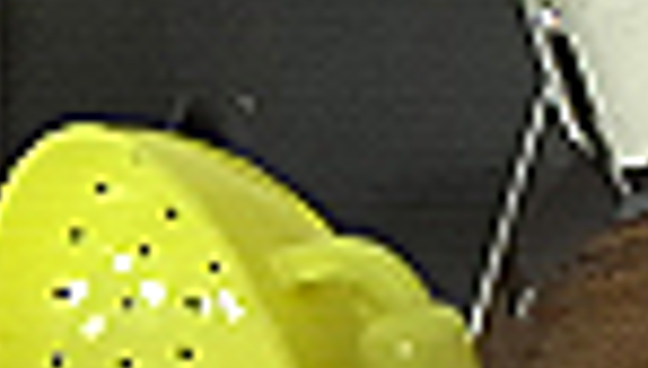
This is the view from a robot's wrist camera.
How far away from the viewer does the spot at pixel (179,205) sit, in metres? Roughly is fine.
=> ~0.17 metres.
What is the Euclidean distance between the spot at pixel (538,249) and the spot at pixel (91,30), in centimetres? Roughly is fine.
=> ~36 centimetres.
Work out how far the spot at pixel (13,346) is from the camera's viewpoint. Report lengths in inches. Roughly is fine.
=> ~8 inches.
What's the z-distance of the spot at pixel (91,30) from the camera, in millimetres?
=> ~595 millimetres.
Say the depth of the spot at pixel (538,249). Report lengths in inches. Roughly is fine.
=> ~19 inches.
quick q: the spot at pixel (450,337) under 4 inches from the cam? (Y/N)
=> N.
